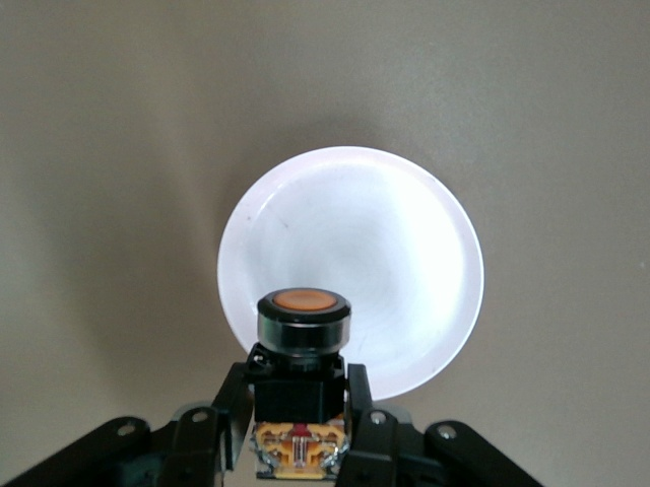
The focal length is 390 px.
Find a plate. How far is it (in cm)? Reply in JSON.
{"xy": [352, 222], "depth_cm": 27.5}
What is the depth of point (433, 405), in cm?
30.2
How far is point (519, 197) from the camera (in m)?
0.264
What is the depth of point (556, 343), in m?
0.281
